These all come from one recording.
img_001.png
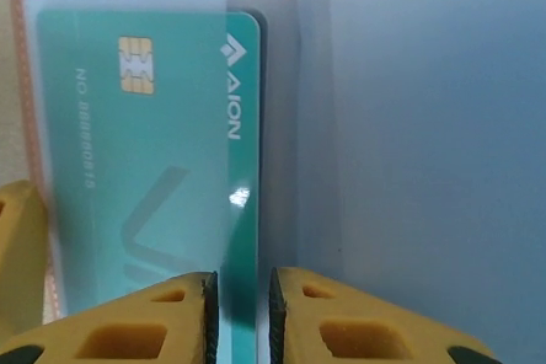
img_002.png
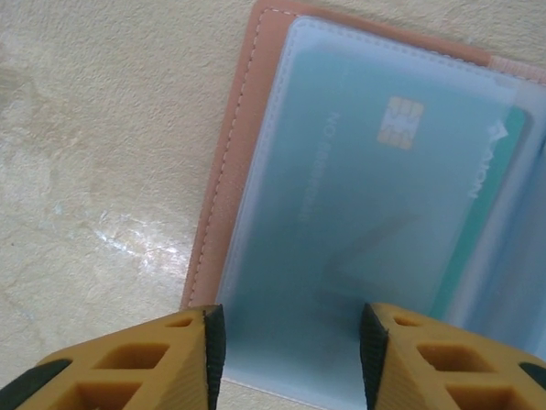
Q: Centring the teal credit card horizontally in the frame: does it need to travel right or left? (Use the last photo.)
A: Left.
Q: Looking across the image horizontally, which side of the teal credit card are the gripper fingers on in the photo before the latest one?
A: Right.
